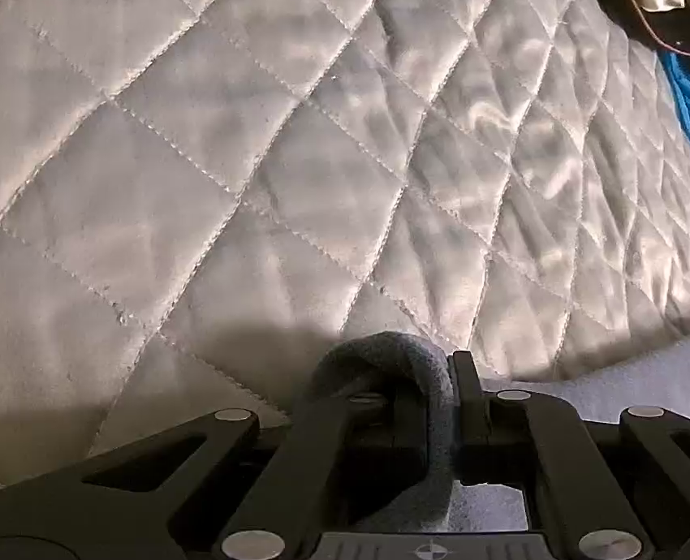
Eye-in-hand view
For the log: distance between the spot at (266, 139) and the spot at (584, 221) in cm?
15.7
What distance is the spot at (584, 221) from the camera at in cm?
25.5
Which one is closer to the lens, the spot at (91, 414) or the spot at (602, 66), in this image?
spot at (91, 414)
Which lies at a shorter distance from the camera: the spot at (266, 139) or the spot at (283, 507)?
spot at (283, 507)
I need the actual distance from the spot at (100, 471) to the spot at (528, 45), not the on-screen one. [cm]
25.9
